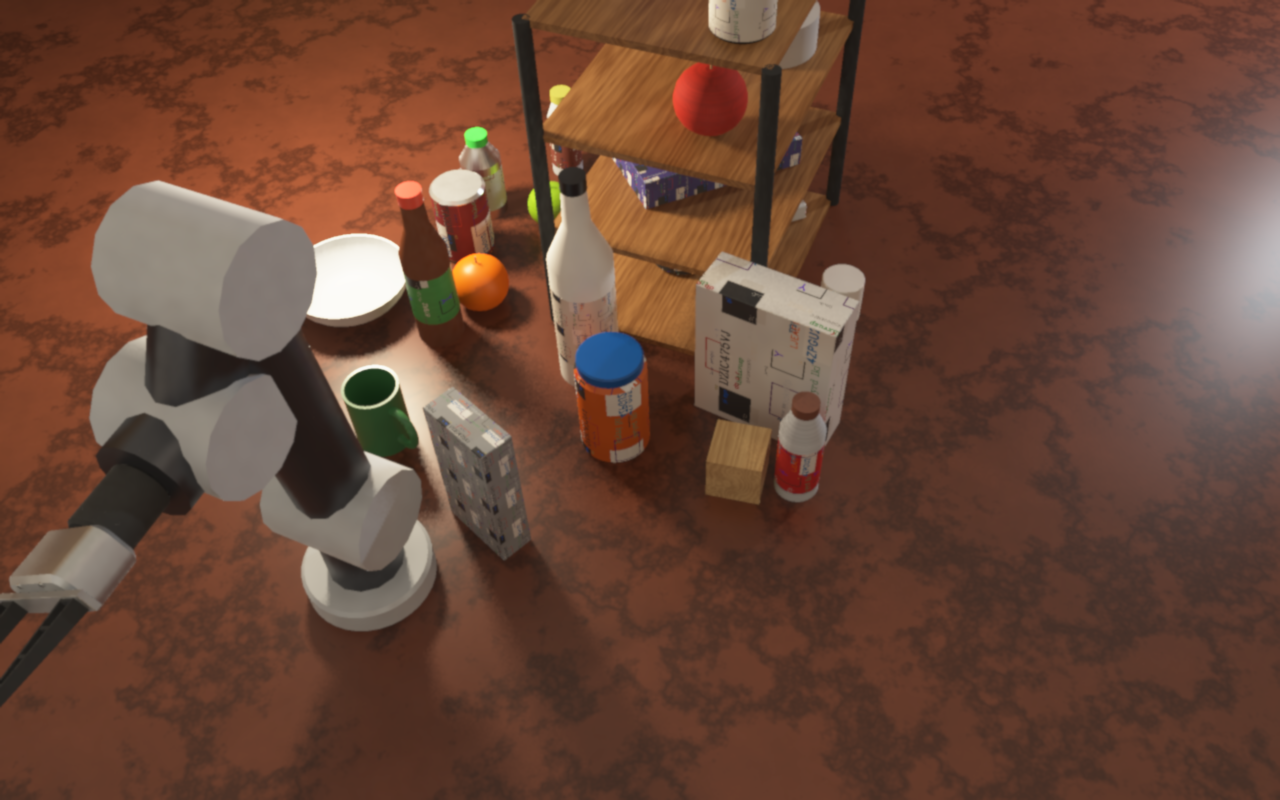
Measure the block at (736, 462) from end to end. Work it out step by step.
Actual size ≈ 8.5 cm
Opposite edges: (730, 498), (744, 424)
Apparent size = √((744 − 730)² + (498 − 424)²) = 75 px
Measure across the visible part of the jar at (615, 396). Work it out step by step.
Actual size ≈ 7.7 cm
Opposite edges: (577, 398), (647, 395)
Apparent size = √((647 − 577)² + (398 − 395)²) = 70 px
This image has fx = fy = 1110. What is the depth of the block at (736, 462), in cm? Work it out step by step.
Depth = focal length × actual size ÷ apparent size = 1110 × 8.5 ÷ 75 = 125.8 cm
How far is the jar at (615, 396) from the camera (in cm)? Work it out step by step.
Depth = focal length × actual size ÷ apparent size = 1110 × 7.7 ÷ 70 = 122.1 cm
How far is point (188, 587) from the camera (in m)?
1.206
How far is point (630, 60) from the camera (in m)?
1.325
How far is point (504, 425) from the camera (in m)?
1.341
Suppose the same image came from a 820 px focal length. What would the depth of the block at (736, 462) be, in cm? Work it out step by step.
Depth = focal length × actual size ÷ apparent size = 820 × 8.5 ÷ 75 = 92.9 cm
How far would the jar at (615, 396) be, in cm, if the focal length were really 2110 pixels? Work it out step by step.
Depth = focal length × actual size ÷ apparent size = 2110 × 7.7 ÷ 70 = 232.1 cm
